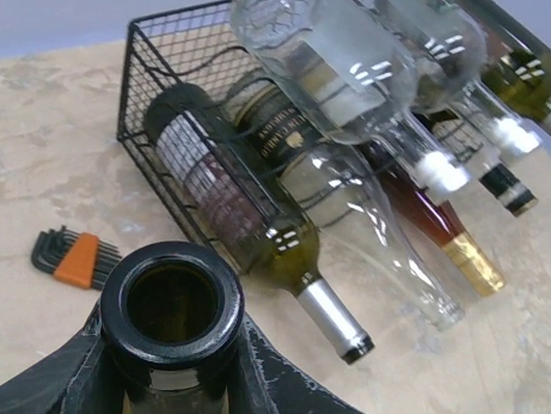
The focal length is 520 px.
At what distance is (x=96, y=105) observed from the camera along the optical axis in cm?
53.2

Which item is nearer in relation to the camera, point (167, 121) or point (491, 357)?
point (167, 121)

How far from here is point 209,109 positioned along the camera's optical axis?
47.9 centimetres

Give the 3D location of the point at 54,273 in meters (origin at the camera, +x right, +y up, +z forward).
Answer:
(-0.186, -0.055, 0.410)

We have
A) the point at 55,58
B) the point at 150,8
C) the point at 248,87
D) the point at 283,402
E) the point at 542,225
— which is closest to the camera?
the point at 283,402

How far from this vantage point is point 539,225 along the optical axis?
0.661m

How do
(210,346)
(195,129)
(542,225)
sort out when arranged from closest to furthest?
(210,346), (195,129), (542,225)

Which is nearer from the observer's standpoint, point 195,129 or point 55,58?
point 195,129

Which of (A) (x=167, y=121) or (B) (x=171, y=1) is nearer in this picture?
(A) (x=167, y=121)

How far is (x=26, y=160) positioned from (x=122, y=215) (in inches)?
4.23

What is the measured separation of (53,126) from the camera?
50.0 centimetres

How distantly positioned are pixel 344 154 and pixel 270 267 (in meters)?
0.134

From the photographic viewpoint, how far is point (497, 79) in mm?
513

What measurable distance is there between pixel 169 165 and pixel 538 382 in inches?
16.39

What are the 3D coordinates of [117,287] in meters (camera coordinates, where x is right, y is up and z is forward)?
(-0.035, -0.018, 0.109)

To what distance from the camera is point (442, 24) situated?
1.497ft

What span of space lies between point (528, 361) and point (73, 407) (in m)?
0.562

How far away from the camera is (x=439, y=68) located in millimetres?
459

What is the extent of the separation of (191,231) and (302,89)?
0.546ft

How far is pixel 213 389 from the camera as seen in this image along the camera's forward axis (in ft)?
0.384

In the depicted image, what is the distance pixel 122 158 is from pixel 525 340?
1.475ft

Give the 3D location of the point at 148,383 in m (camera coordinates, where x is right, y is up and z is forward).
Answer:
(-0.027, -0.037, 0.105)

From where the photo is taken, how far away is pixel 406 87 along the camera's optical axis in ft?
1.392
